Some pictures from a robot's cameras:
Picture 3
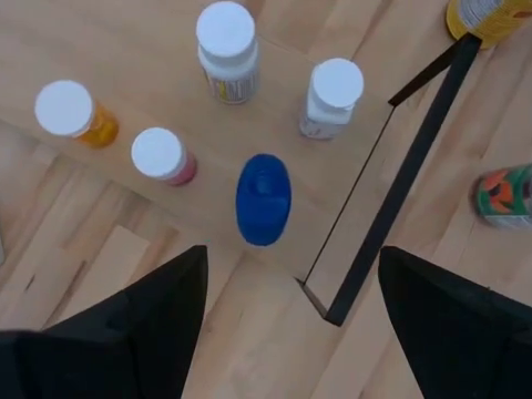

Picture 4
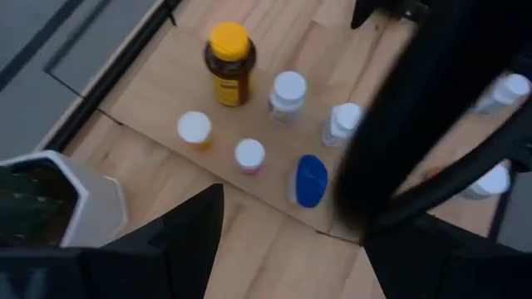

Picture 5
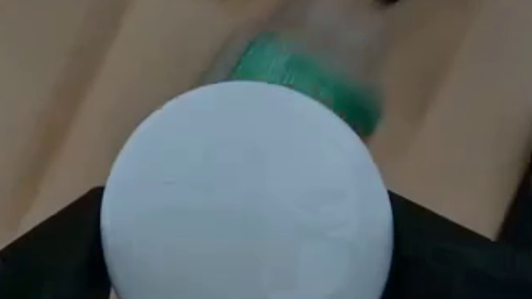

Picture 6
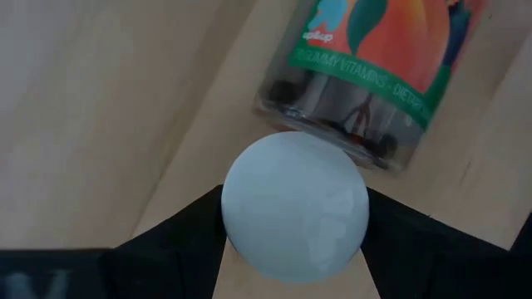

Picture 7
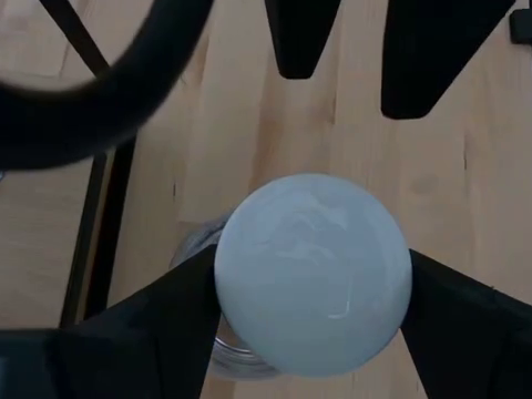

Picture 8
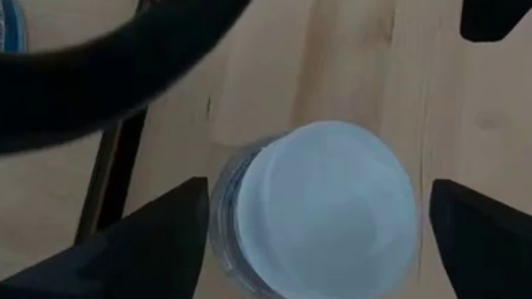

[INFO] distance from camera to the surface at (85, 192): 19.1cm.
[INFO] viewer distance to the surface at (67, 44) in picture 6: 12.7cm.
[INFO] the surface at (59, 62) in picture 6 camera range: 12.7cm.
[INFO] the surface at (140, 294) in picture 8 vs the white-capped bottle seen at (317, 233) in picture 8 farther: The white-capped bottle seen at (317, 233) in picture 8.
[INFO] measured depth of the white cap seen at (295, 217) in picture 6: 8.4cm.
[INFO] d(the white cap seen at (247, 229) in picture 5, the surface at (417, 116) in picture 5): 18.6cm.
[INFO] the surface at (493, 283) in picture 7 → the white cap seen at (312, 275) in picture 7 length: 19.9cm.
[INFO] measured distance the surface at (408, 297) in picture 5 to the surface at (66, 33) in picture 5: 17.8cm.
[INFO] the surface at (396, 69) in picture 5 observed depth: 25.2cm.
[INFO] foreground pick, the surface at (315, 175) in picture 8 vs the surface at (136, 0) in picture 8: The surface at (315, 175) in picture 8.
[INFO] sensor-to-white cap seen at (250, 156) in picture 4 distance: 35.4cm.
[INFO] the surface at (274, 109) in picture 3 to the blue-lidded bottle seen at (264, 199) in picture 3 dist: 13.3cm.
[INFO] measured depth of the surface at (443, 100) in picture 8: 24.9cm.
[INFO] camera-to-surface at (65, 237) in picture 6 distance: 13.3cm.
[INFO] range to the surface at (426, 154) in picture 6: 15.1cm.
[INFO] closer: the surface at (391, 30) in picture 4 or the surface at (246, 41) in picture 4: The surface at (246, 41) in picture 4.
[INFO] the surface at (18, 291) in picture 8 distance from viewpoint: 4.2cm.
